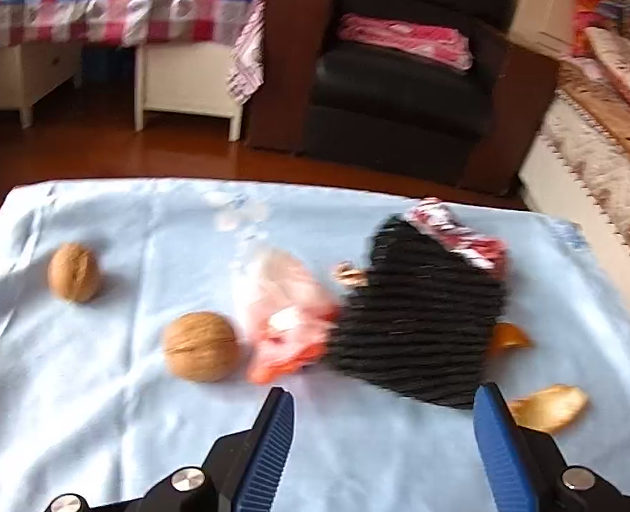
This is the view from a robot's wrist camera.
**Which is farther away in this picture, the point at 147,197 or the point at 372,67?**
The point at 372,67

**How much distance separates the camera from the point at 451,67? No need to be exact. Write numbers in words.**
One hundred thirty-four centimetres

**Next: the point at 279,338 or the point at 319,146, which is closer to the camera?**
The point at 279,338

**Give me the range from the camera to the point at 282,178. No need to be exact. Write numbers in words.**
One hundred thirty-one centimetres

